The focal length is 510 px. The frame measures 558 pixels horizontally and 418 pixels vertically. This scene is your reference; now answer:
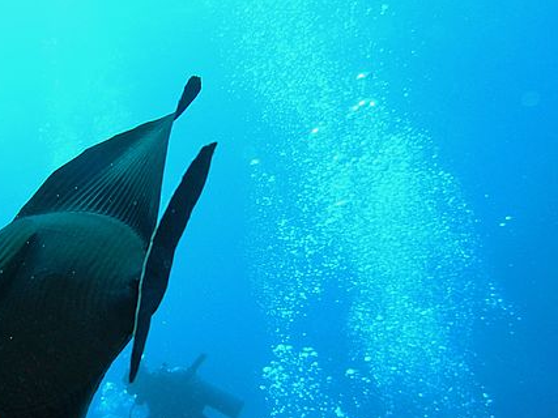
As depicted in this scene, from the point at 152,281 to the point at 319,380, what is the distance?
55.6m

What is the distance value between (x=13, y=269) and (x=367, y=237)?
124 feet

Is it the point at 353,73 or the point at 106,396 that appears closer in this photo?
the point at 106,396

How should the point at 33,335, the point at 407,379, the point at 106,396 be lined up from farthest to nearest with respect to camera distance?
the point at 407,379 > the point at 106,396 > the point at 33,335

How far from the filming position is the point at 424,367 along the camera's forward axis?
50881 millimetres

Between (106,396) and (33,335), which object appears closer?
(33,335)

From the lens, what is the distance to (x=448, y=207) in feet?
153

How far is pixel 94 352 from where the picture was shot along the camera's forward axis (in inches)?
24.0

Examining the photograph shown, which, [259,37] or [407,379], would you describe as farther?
[407,379]

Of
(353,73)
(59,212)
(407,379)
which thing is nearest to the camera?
(59,212)

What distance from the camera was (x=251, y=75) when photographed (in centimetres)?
3122

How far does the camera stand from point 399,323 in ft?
161

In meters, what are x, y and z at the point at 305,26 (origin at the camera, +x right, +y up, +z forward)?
(1.07, 9.28, 28.51)

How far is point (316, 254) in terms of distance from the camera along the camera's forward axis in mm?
45085

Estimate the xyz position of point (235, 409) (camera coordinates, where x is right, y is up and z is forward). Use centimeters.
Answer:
(-117, -542, 1348)

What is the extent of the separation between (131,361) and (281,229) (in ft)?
143

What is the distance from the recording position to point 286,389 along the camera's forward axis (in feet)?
196

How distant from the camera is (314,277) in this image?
1906 inches

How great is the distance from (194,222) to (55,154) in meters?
14.2

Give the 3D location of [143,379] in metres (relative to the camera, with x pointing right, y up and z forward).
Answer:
(-3.53, -4.46, 12.69)

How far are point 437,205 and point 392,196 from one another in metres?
10.1

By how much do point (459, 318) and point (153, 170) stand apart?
53.7 meters

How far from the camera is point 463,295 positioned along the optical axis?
50610 mm
